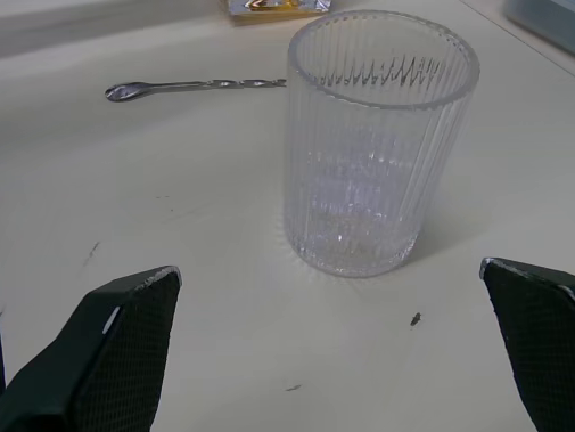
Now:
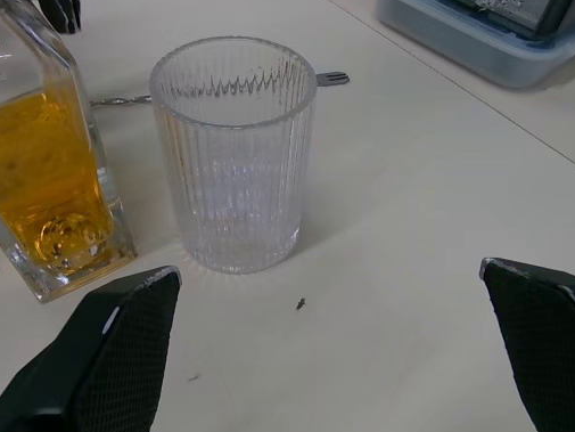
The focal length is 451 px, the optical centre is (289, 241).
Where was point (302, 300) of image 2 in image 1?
[417, 315]
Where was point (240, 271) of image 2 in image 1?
[349, 275]
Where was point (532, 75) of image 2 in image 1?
out of view
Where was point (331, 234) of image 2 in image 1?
[452, 244]
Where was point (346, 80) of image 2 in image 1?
hidden
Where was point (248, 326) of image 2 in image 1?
[356, 337]
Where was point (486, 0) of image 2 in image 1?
out of view
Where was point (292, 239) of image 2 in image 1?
[409, 245]
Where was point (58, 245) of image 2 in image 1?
moved
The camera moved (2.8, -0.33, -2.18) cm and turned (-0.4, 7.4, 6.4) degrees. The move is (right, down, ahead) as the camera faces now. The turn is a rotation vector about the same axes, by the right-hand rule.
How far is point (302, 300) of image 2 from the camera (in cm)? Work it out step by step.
Match in image 1: (417, 315)
Lens distortion: small
Without the rotation = (417, 315) rotated by (0.4, -7.4, -6.4) degrees = (363, 299)
Disparity in x = 363 − 302 = 61 px
Pixels from centre = 363 − 289 = 74 px
Depth = (focal length × move right − pixels from centre × move ahead) / disparity = (451 × 2.8 − 74 × (-2.18)) / 61 = (1262.8 − (-161.32)) / 61 = 1424.12 / 61 = 23.3 cm
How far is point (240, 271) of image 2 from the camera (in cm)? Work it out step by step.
Match in image 1: (349, 275)
Lens distortion: small
Without the rotation = (349, 275) rotated by (0.4, -7.4, -6.4) degrees = (294, 268)
Disparity in x = 294 − 240 = 54 px
Pixels from centre = 294 − 289 = 5 px
Depth = (focal length × move right − pixels from centre × move ahead) / disparity = (451 × 2.8 − 5 × (-2.18)) / 54 = (1262.8 − (-10.9)) / 54 = 1273.7 / 54 = 23.6 cm
